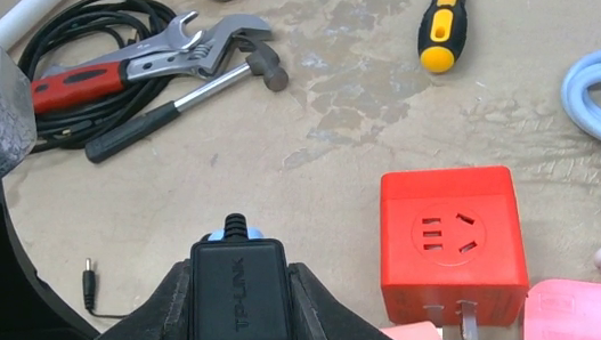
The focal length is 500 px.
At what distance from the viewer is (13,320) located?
0.150 m

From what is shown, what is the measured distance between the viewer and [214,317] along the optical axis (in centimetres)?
11.7

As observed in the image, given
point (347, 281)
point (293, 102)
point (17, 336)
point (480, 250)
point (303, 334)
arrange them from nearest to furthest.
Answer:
point (303, 334) < point (17, 336) < point (480, 250) < point (347, 281) < point (293, 102)

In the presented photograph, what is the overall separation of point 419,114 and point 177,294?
252 mm

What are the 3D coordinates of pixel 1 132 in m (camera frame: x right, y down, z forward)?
(-0.044, -0.006, 0.069)

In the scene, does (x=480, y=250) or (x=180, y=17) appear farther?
(x=180, y=17)

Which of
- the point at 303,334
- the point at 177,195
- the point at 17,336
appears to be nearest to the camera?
the point at 303,334

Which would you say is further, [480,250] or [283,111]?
[283,111]

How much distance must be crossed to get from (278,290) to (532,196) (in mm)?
212

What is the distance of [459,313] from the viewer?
9.26 inches

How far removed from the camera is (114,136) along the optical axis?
37.2 centimetres

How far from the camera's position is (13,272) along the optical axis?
0.144m

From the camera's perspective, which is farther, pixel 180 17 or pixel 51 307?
pixel 180 17

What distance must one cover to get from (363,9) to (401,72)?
0.249 feet

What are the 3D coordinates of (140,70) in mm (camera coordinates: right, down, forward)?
(-132, -82, 400)

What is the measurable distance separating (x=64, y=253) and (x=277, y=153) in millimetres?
169

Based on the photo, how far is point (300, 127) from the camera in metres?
0.352

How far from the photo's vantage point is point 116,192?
0.357 m

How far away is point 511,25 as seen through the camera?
0.360 metres

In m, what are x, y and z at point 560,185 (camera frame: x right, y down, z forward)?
(0.143, 0.009, 0.288)

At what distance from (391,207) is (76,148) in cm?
27.4

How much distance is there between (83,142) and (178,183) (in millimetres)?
99

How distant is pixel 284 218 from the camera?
31.4 centimetres
